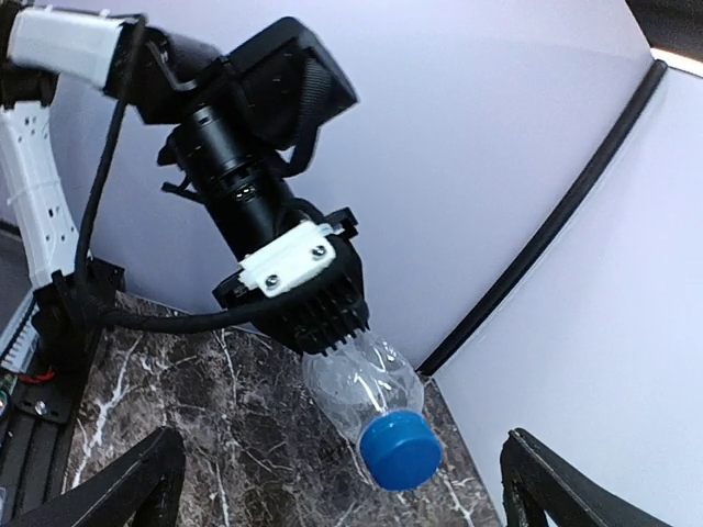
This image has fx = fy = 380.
The scene depth at pixel <265, 49> is 190 mm.
Pixel <482, 317> has a depth from the camera of 818 mm.
From the viewpoint of this photo, pixel <395, 31> is 453 mm away.
Pixel <156, 470> has a depth from the camera of 77 mm.
